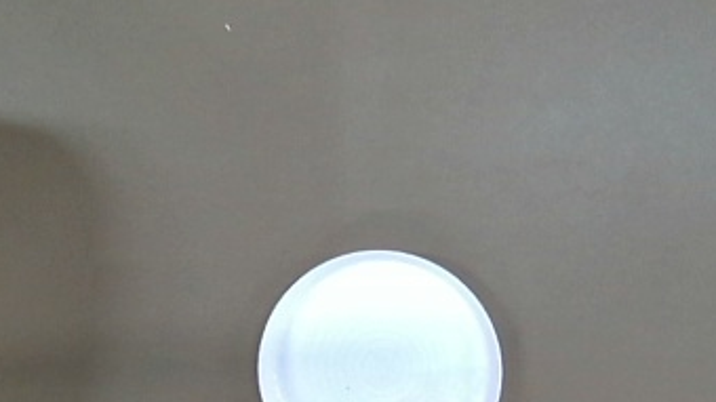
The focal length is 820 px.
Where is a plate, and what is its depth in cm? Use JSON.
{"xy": [382, 344], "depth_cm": 62.4}
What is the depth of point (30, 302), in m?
0.630
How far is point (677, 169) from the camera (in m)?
0.610
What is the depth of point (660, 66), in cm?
60.0
